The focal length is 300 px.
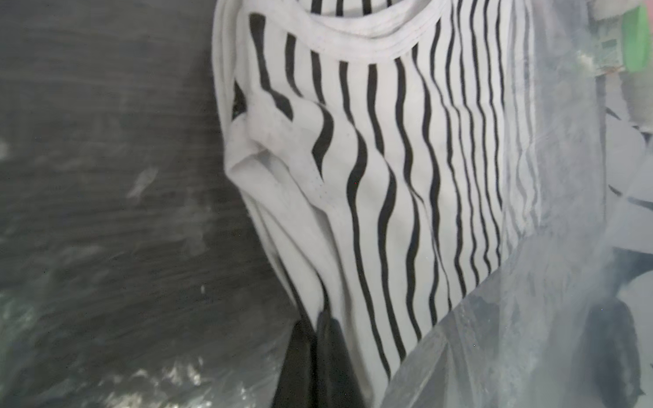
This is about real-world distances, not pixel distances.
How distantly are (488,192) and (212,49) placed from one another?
0.207 metres

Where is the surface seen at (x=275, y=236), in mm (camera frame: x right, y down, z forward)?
(-17, 10, 98)

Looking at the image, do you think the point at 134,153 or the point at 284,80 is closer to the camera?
the point at 134,153

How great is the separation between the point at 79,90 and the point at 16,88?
0.013m

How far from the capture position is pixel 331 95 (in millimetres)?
124

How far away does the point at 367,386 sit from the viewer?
146 mm

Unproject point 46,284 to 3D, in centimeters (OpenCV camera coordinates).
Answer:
(-7.7, 2.0, 7.7)

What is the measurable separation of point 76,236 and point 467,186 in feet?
0.679

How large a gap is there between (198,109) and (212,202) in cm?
3.1

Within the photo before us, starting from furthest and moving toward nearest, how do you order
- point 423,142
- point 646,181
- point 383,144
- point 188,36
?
point 646,181
point 423,142
point 383,144
point 188,36

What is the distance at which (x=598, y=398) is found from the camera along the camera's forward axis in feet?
1.590

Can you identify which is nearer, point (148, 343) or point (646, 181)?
point (148, 343)

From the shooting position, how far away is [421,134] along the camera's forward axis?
0.541 ft

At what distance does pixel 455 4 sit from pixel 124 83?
0.193 metres

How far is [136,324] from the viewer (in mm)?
93

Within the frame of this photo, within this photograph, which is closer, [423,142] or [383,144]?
[383,144]

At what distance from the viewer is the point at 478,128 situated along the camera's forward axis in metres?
0.209

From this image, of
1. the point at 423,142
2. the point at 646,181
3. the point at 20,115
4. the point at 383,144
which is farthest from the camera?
the point at 646,181

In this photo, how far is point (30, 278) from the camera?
0.075m

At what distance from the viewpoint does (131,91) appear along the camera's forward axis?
0.084m

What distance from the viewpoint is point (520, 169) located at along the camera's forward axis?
262mm

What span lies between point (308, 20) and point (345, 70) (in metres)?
0.026

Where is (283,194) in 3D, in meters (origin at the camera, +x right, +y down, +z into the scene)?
(-0.015, -0.003, 0.102)
